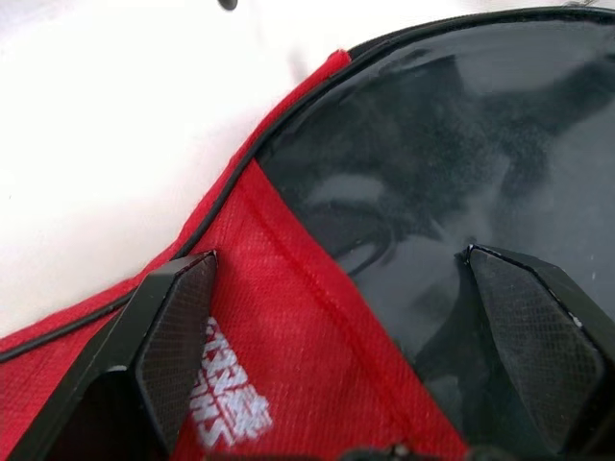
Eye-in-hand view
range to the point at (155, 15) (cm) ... 16
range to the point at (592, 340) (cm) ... 6
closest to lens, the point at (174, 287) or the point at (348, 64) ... point at (174, 287)
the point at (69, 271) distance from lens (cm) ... 11
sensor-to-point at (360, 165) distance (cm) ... 11
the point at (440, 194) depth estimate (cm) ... 11
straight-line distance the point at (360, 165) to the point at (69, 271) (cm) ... 9
